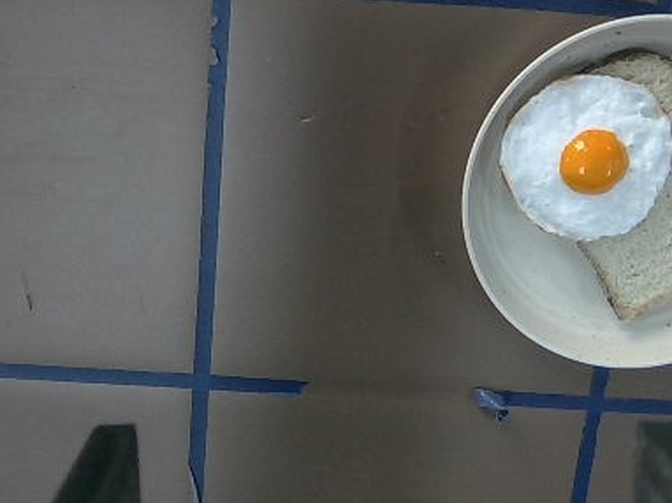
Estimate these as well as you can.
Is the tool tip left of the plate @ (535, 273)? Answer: yes
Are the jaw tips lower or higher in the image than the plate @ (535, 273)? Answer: In the image, the jaw tips appear lower than the plate @ (535, 273).
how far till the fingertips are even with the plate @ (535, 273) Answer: Around 31.0 centimetres forward.
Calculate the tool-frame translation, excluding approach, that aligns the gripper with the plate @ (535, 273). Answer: The gripper should go 11.5 centimetres right and 4.6 centimetres down.
